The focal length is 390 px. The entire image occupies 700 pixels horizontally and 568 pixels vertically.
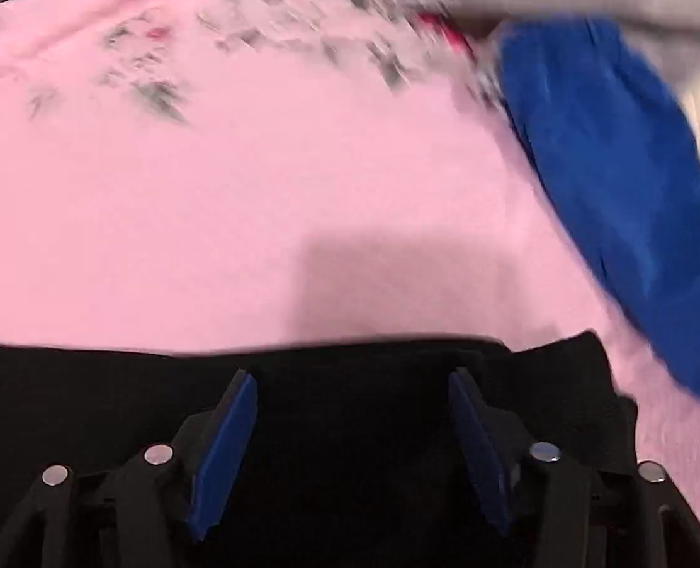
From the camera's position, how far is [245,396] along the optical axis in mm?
106

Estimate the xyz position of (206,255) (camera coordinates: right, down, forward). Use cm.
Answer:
(-6.0, -1.2, 15.4)

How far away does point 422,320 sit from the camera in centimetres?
15.1

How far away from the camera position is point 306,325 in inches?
5.66

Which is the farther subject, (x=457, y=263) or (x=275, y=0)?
(x=275, y=0)

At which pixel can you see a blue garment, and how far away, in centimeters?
[643, 222], 17.1 centimeters

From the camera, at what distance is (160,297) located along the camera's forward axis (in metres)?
0.142

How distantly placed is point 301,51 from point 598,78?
197mm

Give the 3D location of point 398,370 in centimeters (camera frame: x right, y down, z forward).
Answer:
(1.7, 3.0, 12.9)

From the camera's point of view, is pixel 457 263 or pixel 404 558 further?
pixel 457 263

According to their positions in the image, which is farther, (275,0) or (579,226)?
(275,0)

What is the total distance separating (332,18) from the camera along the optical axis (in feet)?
0.827

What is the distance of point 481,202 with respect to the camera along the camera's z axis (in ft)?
0.619

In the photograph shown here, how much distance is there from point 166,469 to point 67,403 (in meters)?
0.076

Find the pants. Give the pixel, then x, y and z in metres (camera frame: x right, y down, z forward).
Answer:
[45, 406], at (-0.114, 0.046, 0.106)

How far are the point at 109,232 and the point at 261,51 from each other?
161 mm

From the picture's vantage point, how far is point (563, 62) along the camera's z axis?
0.610 ft

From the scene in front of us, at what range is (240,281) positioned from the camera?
0.490 ft

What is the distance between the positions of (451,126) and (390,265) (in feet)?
0.370
